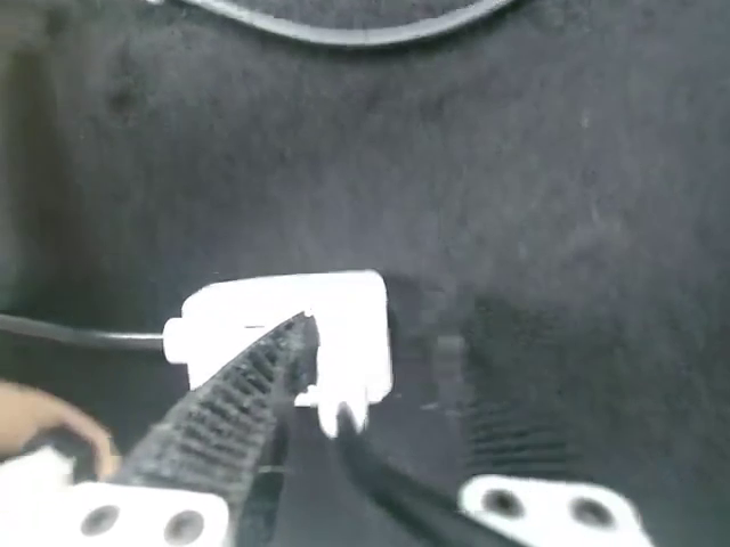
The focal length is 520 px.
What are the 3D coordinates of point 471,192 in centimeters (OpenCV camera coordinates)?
(2.7, -1.8, 12.5)

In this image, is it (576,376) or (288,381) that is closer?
(288,381)

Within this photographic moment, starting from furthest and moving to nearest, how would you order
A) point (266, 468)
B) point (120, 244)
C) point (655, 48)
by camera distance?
1. point (120, 244)
2. point (655, 48)
3. point (266, 468)

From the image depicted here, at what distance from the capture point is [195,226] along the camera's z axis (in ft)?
0.439

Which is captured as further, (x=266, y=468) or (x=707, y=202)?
(x=707, y=202)

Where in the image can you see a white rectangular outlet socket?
(342, 301)

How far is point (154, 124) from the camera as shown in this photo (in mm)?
129

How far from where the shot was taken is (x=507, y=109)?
0.392 feet

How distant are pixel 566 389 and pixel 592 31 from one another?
0.085m

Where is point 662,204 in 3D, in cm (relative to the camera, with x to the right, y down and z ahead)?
(7.0, -1.4, 12.1)

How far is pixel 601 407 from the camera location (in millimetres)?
134

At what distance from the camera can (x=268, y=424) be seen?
0.095m

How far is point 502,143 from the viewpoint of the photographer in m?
0.121

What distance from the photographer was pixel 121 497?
7.7 cm

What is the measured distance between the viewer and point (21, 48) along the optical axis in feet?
0.421

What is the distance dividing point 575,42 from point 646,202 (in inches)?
1.57

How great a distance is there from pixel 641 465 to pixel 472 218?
80mm
